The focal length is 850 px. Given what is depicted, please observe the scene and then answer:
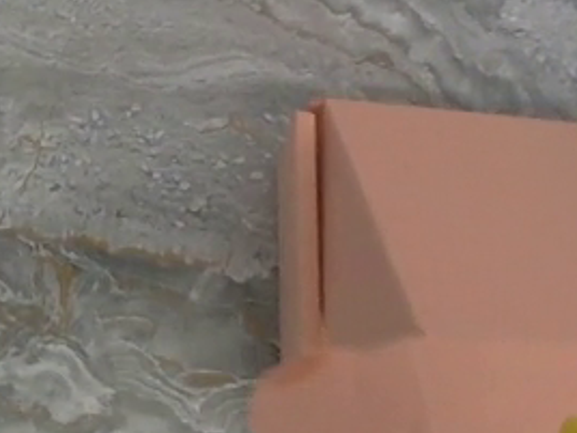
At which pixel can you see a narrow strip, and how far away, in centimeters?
(300,233), 23.1 centimeters

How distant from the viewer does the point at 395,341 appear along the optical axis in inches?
6.84

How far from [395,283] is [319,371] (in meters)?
0.032

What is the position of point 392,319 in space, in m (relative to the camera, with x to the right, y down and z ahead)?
(0.022, 0.021, 0.183)

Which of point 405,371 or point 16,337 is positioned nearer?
point 405,371

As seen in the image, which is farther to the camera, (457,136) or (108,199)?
(108,199)

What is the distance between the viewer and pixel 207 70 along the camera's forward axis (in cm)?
29.3

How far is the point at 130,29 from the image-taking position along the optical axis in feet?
0.957

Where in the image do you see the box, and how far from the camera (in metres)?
(558,296), 0.188 metres

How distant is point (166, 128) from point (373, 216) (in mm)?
104

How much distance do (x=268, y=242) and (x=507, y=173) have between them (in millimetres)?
82

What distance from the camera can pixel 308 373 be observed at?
16.3 centimetres

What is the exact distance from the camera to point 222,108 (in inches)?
11.41

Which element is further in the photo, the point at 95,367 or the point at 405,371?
the point at 95,367

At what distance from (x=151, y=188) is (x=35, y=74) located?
0.056 metres

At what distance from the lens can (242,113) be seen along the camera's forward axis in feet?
0.954

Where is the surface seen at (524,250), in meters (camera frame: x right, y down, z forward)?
(0.054, 0.008, 0.201)

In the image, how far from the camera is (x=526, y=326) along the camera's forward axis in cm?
17.7

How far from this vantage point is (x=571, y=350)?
174 mm
